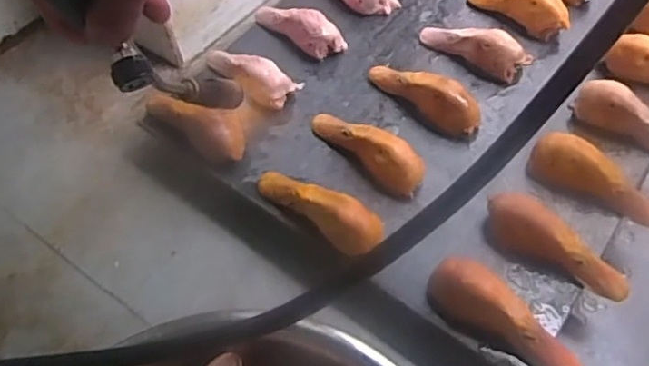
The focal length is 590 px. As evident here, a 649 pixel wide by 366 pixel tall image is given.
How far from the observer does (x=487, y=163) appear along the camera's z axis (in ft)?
0.930

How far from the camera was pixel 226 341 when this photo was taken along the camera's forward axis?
0.536 m

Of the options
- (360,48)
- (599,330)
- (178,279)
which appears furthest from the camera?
(360,48)

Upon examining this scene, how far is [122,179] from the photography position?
74.2cm

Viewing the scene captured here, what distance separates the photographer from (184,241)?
27.23 inches

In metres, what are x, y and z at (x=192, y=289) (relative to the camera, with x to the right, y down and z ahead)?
(-0.142, 0.115, 0.657)

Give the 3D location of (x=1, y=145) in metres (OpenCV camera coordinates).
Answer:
(-0.426, -0.050, 0.808)

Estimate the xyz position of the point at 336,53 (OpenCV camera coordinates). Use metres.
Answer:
(0.015, -0.161, 0.733)

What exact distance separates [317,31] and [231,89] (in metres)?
0.180

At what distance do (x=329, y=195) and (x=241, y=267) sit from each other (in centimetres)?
15.1

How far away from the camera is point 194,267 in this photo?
672 millimetres

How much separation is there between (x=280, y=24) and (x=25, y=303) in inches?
17.09

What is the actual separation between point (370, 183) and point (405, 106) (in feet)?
0.370

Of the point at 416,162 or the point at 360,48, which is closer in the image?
the point at 416,162

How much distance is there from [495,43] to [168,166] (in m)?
0.419

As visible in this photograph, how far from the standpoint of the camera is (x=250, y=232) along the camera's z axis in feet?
2.263

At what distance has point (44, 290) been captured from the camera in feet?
2.214

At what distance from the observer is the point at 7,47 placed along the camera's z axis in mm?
904

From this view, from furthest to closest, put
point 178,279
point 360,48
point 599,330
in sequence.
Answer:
point 360,48
point 178,279
point 599,330

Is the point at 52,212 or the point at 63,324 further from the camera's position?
the point at 52,212

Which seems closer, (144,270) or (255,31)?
(144,270)

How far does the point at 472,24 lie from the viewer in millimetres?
749

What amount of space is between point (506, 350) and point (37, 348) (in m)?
0.466
